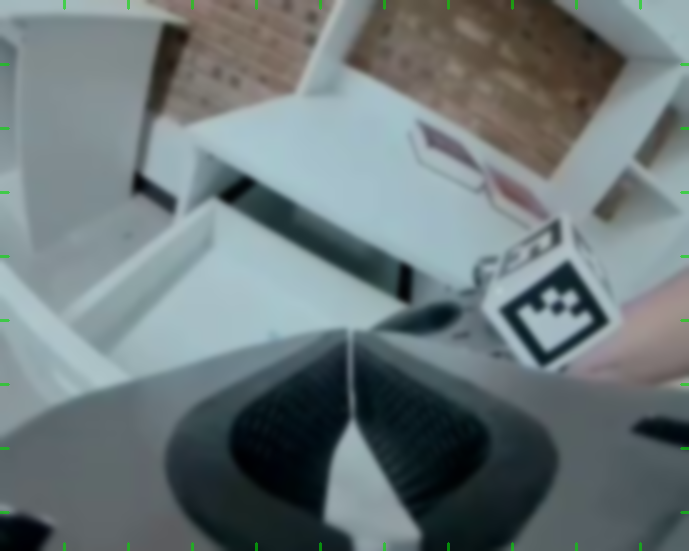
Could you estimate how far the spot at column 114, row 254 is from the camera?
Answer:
97.0 centimetres
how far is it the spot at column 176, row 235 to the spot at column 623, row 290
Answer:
100.3 centimetres
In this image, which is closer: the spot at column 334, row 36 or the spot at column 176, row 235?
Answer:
the spot at column 176, row 235
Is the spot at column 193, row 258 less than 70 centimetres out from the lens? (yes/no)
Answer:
yes
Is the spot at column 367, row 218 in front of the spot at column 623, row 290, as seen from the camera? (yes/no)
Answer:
yes
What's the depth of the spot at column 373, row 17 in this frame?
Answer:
67.0 centimetres
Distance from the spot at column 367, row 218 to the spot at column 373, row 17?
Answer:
70.1 centimetres
